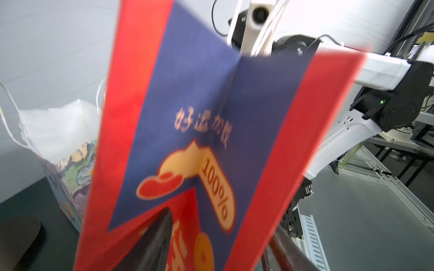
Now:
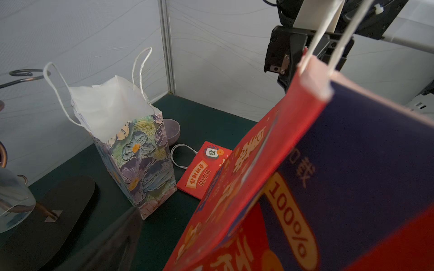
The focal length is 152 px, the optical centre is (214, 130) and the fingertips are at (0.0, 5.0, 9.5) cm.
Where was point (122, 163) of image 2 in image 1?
[76, 188]
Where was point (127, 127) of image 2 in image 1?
[85, 148]
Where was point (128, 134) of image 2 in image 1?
[85, 156]
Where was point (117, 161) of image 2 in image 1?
[70, 185]
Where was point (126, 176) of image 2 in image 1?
[80, 203]
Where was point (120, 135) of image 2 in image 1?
[75, 156]
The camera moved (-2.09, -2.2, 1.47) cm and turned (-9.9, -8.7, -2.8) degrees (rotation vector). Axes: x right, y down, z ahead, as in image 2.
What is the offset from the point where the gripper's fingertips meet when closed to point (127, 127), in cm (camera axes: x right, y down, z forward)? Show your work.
Match in image 1: (85, 148)
Lens distortion: small, but non-square pixels can throw off triangulation
Depth ≈ 25.6 cm
Right of the camera = (x - centre x) × depth / focal length = (127 - 214) × 25.6 / 152 = -14.7 cm
Down from the camera = (y - centre y) × depth / focal length = (127 - 130) × 25.6 / 152 = -0.5 cm
From the fingertips = (right, down, depth) - fingertips = (-14.7, -0.5, 25.6) - (0.0, 5.0, 9.5) = (-14.7, -5.5, 16.1) cm
Between the fingers? no
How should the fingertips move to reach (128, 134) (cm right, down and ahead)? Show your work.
Match in image 1: (85, 156)
Lens distortion: small, but non-square pixels can throw off triangulation
Depth ≈ 26.0 cm
Right of the camera = (x - centre x) × depth / focal length = (128 - 214) × 26.0 / 152 = -14.7 cm
Down from the camera = (y - centre y) × depth / focal length = (134 - 130) × 26.0 / 152 = 0.7 cm
From the fingertips = (right, down, depth) - fingertips = (-14.7, 0.7, 26.0) - (0.0, 5.0, 9.5) = (-14.7, -4.3, 16.5) cm
Between the fingers? no
